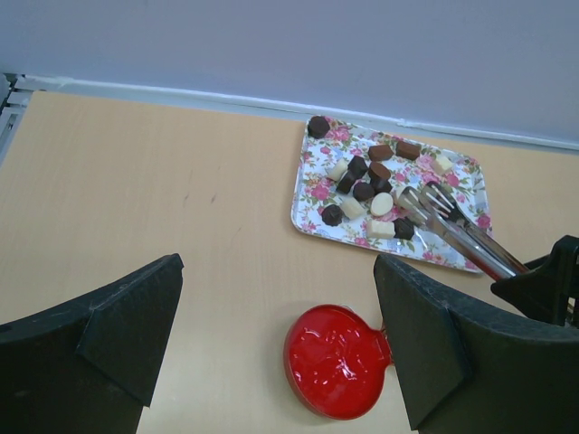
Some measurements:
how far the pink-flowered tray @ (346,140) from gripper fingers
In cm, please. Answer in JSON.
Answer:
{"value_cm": 43.8}
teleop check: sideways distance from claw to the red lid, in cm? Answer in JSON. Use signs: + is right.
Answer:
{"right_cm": 5.3}
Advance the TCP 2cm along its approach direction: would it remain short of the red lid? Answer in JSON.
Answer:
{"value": true}
